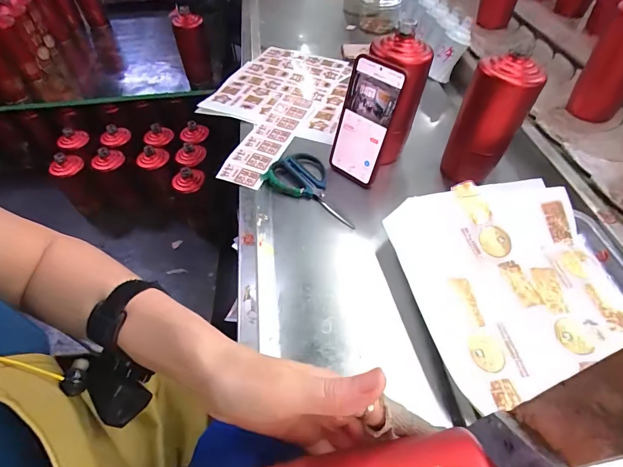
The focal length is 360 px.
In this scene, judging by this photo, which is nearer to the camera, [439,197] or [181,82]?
[439,197]

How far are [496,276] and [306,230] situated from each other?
24.2cm

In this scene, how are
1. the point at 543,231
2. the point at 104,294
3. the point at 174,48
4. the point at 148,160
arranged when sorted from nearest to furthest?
the point at 104,294, the point at 543,231, the point at 148,160, the point at 174,48

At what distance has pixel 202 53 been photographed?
3.337 ft

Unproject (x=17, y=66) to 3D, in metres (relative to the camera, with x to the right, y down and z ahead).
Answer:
(-0.858, -0.489, 1.045)

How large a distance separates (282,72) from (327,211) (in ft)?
1.34

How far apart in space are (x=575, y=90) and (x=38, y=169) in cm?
151.2

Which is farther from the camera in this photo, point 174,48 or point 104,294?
point 174,48

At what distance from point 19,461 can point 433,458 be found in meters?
0.22

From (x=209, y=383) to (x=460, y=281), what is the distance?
1.036 feet

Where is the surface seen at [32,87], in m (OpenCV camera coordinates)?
(-0.836, -0.437, 1.072)

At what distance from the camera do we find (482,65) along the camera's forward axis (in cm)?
47.3

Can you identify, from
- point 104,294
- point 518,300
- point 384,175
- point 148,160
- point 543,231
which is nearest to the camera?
point 104,294

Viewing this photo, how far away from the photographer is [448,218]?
1.524 ft

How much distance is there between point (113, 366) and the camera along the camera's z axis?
11.25 inches

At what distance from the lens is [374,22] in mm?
1007

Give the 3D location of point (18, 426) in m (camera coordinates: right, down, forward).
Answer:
(-0.153, 0.101, 0.187)

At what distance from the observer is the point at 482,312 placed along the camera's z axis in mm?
408

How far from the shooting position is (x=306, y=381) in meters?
0.20

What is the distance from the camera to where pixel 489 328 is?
39.7 cm

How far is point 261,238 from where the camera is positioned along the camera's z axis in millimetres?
475

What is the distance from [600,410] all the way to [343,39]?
41.45 inches

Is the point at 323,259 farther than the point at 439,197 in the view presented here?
No
